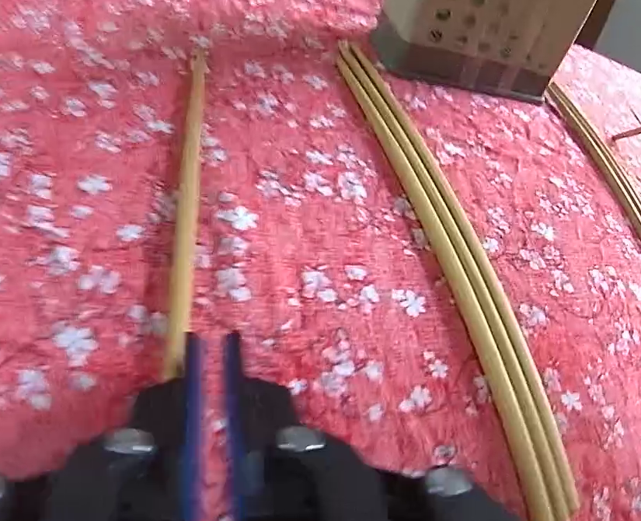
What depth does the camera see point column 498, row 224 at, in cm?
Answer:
Approx. 21.1 centimetres.
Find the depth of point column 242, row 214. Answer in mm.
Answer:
Approx. 173 millimetres.
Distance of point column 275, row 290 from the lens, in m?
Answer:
Approx. 0.157 metres.
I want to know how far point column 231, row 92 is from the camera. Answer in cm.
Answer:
Approx. 21.7 centimetres.
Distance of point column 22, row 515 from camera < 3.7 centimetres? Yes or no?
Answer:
No.
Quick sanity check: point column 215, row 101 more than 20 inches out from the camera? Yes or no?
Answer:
No.
